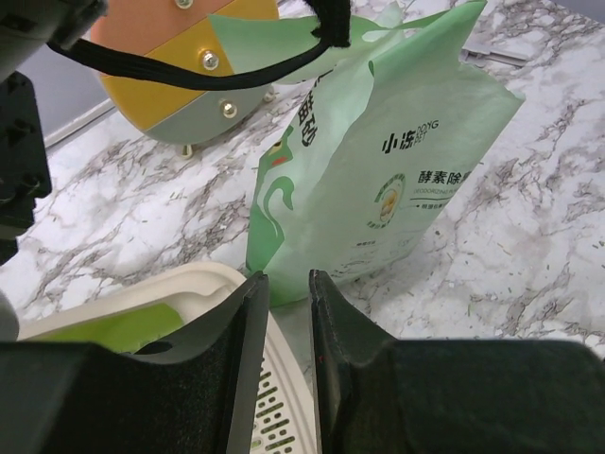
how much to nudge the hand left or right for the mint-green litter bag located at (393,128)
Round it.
Right by 6 cm
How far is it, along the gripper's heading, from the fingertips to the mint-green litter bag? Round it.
12 cm
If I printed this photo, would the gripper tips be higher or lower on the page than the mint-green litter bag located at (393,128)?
Lower
